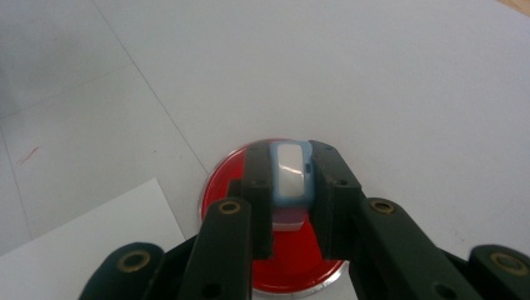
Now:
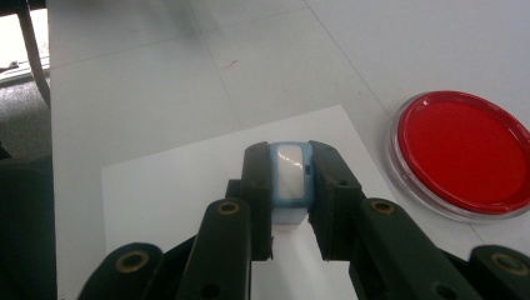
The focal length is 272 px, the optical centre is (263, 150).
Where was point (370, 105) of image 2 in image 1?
[190, 169]
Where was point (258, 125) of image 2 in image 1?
[53, 229]
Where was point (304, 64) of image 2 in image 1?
[119, 134]
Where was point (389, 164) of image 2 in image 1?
hidden
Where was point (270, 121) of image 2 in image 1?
[69, 220]
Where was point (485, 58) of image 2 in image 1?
[319, 83]
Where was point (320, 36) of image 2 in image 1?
[141, 96]
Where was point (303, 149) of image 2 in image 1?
moved
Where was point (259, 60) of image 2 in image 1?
[66, 141]
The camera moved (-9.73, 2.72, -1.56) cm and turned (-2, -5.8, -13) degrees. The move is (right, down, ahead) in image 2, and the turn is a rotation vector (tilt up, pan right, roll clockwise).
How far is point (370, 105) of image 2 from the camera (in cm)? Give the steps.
In image 1: (190, 169)
Lens distortion: small
With the camera's turn undone = (190, 169) rotated by (2, 5.8, 13) degrees = (217, 146)
Parallax in x = 217 - 370 = -153 px
Pixels from centre = 217 - 263 = -46 px
Depth = (focal length * move right - pixels from centre * move ahead) / parallax = (272 * (-9.73) - (-46) * (-1.56)) / (-153) = (-2646.56 - 71.76) / (-153) = -2718.32 / (-153) = 17.8 cm
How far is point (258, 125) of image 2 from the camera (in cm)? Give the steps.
In image 1: (53, 229)
Lens distortion: small
With the camera's turn undone = (53, 229) rotated by (2, 5.8, 13) degrees = (85, 171)
Parallax in x = 85 - 258 = -173 px
Pixels from centre = 85 - 263 = -178 px
Depth = (focal length * move right - pixels from centre * move ahead) / parallax = (272 * (-9.73) - (-178) * (-1.56)) / (-173) = (-2646.56 - 277.68) / (-173) = -2924.24 / (-173) = 16.9 cm
